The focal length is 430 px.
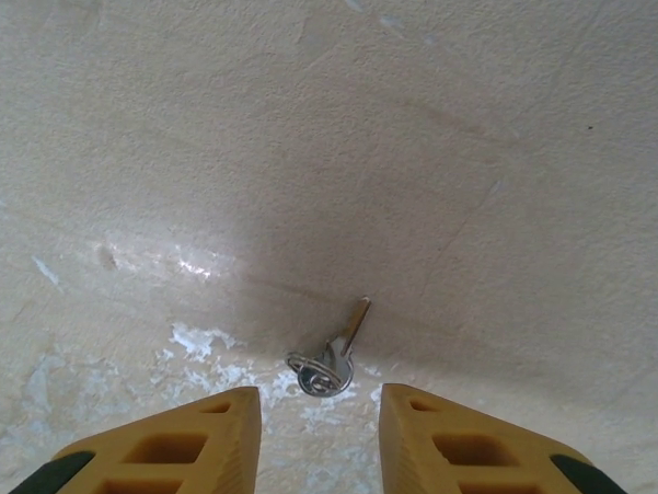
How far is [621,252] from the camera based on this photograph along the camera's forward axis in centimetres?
9.5

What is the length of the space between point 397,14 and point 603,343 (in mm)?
87

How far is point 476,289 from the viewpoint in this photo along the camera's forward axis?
0.331 feet

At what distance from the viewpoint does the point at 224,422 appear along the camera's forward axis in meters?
0.074

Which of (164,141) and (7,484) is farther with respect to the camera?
(7,484)

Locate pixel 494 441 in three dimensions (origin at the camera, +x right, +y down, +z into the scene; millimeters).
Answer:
(27, 32, 71)

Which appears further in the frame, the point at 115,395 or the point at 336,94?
the point at 115,395

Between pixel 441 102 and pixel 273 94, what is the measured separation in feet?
0.114

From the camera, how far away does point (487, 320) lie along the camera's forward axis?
4.06 inches

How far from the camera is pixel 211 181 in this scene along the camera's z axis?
9.8 cm

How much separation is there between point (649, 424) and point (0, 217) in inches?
6.71

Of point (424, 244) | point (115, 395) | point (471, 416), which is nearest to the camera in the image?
point (471, 416)

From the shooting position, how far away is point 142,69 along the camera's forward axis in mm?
91

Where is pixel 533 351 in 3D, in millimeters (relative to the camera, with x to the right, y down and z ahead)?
(49, 25, 105)

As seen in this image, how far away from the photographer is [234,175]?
0.318 ft

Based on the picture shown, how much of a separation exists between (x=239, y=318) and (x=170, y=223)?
0.029m

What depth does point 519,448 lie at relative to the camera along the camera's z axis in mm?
66

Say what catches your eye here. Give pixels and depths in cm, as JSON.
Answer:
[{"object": "key", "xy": [333, 357], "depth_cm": 11.0}]
